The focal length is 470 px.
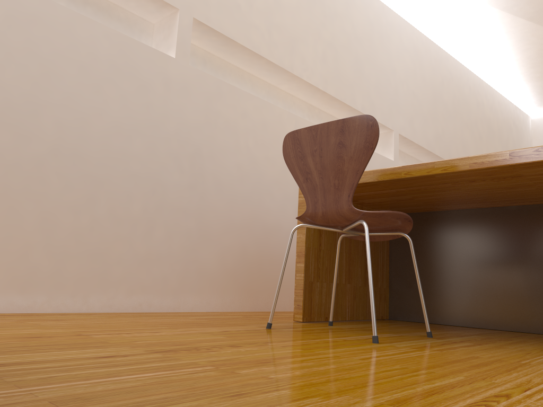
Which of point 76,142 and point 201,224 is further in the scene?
point 201,224

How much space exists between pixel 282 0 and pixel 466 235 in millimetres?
1805

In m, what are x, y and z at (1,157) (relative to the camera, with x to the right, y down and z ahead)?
(-0.96, -0.17, 1.68)

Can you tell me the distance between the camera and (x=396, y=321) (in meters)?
2.31

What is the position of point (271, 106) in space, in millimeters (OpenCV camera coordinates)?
(-2, -573, 2786)

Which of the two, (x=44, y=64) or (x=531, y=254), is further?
(x=531, y=254)

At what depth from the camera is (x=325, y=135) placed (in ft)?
5.11

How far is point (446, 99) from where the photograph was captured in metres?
4.84

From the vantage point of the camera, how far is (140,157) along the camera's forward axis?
2.10 m

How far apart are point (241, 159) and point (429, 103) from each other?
2655 millimetres

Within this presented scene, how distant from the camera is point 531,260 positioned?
206 cm

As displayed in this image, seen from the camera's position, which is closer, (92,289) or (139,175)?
(92,289)

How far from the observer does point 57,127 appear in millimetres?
1832

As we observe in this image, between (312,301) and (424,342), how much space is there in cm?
64

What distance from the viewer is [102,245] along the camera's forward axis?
193 centimetres

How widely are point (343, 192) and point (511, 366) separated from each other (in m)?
0.70

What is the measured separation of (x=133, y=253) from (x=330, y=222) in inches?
36.6

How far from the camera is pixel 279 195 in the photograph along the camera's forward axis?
2776 mm

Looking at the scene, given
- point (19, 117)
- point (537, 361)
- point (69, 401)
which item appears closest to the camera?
point (69, 401)

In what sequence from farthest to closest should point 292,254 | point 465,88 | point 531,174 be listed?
point 465,88
point 292,254
point 531,174

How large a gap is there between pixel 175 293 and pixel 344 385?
157cm

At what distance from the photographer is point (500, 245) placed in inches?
84.6

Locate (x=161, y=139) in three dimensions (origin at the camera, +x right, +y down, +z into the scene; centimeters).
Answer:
(-51, -30, 219)
